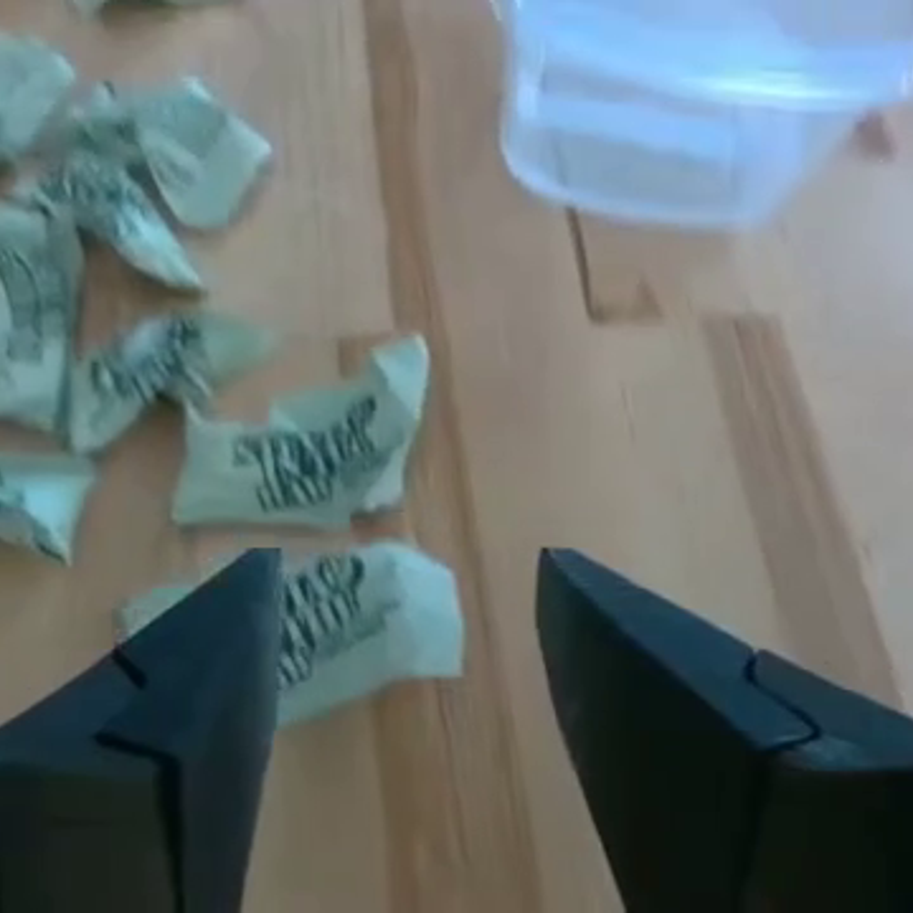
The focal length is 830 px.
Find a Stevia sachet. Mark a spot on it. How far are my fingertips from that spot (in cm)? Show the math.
Where the fingertips would meet: at (432, 593), depth ≈ 10.9 cm
Stevia sachet: at (303, 617), depth ≈ 14.8 cm
Ahead = object depth − fingertip depth = 14.8 − 10.9 = 3.9 cm
Right of the fingertips ≈ -1.9 cm
Down from the fingertips ≈ 1.1 cm
Distance = √(ahead² + right² + down²) = √(3.9² + (-1.9)² + 1.1²) = 4.5 cm
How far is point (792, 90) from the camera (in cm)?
14.3
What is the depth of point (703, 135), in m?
0.20
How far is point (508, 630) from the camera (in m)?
0.16
